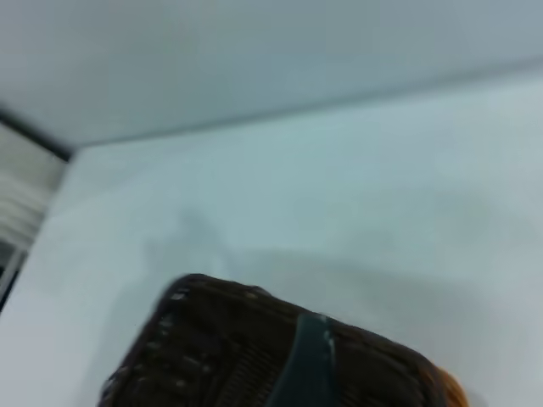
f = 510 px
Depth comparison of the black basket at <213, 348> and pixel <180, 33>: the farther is pixel <180, 33>.
